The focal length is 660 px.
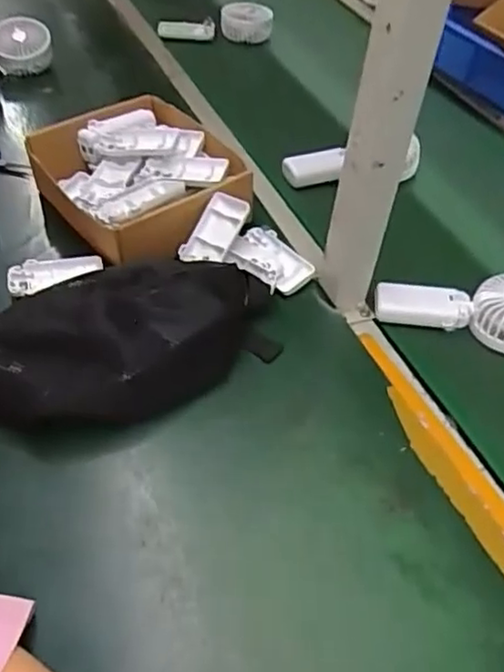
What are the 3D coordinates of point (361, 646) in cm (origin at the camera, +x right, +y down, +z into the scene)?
(7.6, 21.8, 45.6)

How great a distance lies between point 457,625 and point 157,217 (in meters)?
0.456

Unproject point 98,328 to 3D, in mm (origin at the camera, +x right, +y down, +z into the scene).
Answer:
(-129, -6, 549)

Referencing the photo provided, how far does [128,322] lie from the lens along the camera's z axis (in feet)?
1.832

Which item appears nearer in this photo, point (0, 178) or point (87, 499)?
point (87, 499)

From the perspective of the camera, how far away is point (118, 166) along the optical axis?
0.760 m

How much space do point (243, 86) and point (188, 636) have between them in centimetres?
87.6

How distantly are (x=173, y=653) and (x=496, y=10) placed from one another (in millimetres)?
1069

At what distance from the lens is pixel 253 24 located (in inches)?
43.32

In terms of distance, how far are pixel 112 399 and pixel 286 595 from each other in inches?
8.31

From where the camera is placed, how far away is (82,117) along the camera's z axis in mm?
768

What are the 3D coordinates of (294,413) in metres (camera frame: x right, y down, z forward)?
(0.037, 0.069, 0.578)

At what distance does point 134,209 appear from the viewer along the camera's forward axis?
65.6 cm

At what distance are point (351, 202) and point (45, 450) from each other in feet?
1.152

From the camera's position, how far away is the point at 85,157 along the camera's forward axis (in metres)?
0.789

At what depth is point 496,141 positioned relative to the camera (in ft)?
3.172

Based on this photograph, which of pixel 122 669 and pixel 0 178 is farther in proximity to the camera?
pixel 0 178

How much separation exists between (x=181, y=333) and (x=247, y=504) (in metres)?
0.158

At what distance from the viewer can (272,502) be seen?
1.717 ft

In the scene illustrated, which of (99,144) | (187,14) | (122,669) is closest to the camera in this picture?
(122,669)

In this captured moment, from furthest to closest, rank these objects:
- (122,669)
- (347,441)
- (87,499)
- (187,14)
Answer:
(187,14) > (347,441) > (87,499) > (122,669)

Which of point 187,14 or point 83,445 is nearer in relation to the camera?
point 83,445

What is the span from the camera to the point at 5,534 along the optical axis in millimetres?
495
